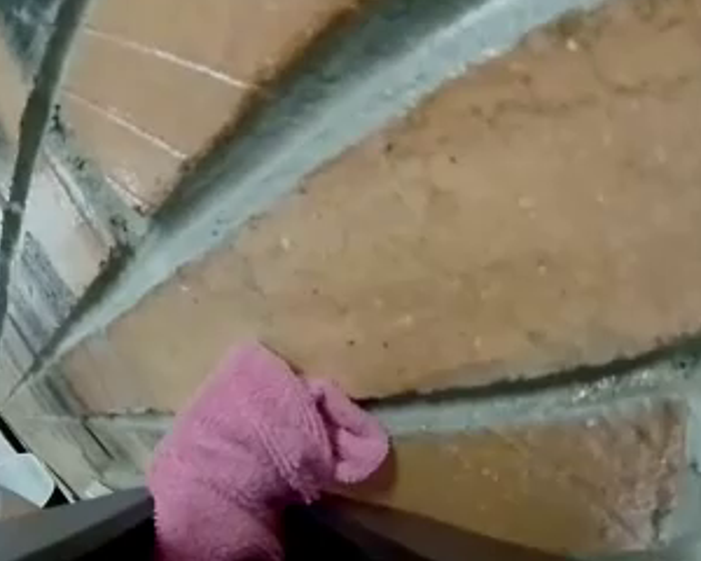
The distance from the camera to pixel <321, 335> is 3.1 in.
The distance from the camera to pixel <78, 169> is 3.2 in.
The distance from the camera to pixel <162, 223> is 3.1 in.
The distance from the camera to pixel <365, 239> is 2.5 in.
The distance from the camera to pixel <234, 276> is 3.1 in.
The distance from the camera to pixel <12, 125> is 3.3 in.
